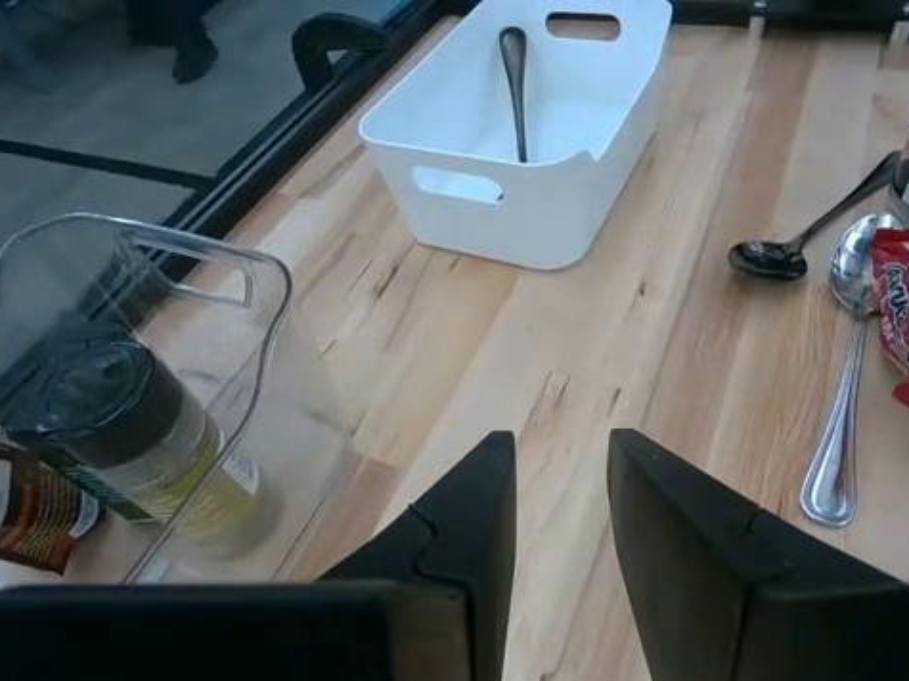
How much further along its pointing direction must the tool tip go to reach the level of the black spoon located at (770, 259)?
23.8 centimeters
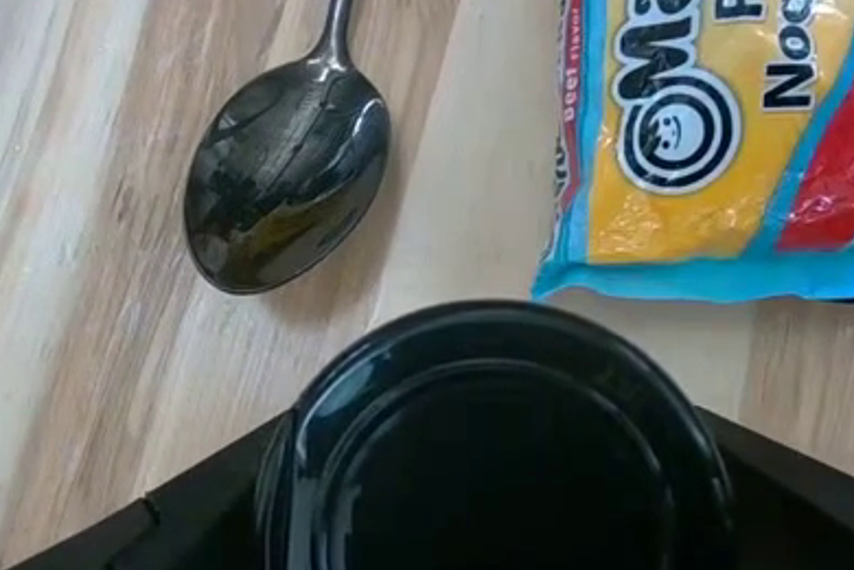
How much further along its pointing direction must the tool tip go to reach the level of the ramen packet located at (822, 141)?
3.9 centimeters
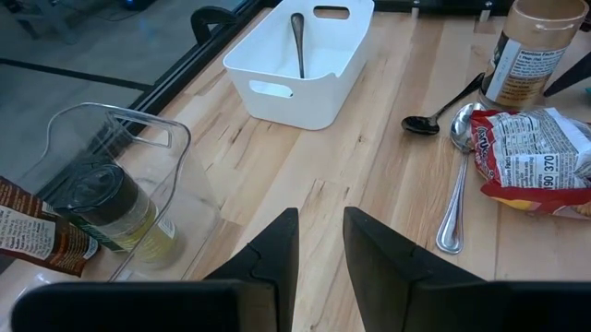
How much further along its pointing direction must the tool tip go to reach the level of the dark-lidded jar located at (109, 201)?
9.5 centimeters
